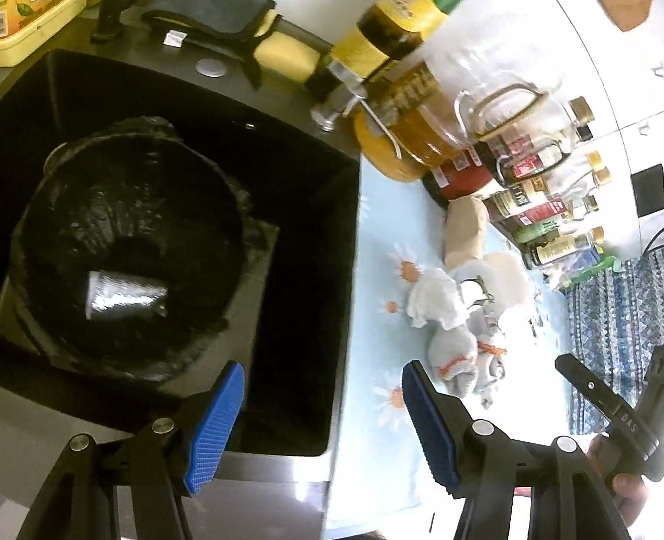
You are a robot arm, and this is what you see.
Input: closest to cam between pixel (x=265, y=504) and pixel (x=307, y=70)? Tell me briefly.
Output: Closer: pixel (x=265, y=504)
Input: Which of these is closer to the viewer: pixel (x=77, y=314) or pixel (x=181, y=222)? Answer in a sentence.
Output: I'd say pixel (x=77, y=314).
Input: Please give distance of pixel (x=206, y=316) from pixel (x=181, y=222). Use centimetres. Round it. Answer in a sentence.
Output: My estimate is 15 centimetres.
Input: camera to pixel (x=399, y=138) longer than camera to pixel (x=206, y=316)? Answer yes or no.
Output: Yes.
